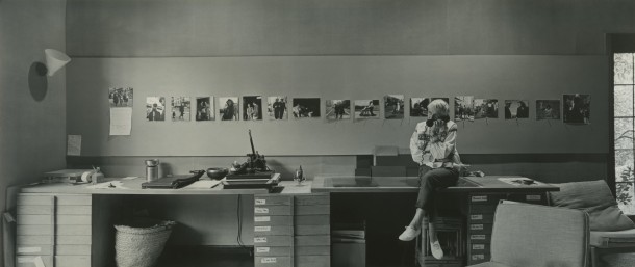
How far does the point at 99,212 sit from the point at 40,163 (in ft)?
2.68

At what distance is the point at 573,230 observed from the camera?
2.30 metres

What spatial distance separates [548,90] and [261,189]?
2955mm

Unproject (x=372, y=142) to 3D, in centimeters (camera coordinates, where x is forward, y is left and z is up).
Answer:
(441, -54, -9)

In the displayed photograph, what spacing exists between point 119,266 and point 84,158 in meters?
1.23

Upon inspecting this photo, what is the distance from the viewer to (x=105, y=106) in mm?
4465

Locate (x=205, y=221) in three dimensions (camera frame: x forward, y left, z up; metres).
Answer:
(4.48, 1.12, -0.88)

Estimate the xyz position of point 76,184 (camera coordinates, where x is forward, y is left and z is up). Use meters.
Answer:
(4.01, 2.15, -0.46)

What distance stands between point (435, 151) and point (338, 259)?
4.11ft

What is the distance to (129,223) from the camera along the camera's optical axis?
4.17 metres

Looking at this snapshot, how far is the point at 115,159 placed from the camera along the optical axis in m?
4.47

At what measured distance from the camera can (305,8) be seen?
443cm

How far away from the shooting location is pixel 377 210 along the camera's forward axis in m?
4.43

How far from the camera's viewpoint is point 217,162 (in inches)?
175

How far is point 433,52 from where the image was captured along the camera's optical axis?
14.5 ft

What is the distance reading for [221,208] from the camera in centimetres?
448

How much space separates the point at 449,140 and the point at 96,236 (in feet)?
10.2

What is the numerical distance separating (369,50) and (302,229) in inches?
73.7
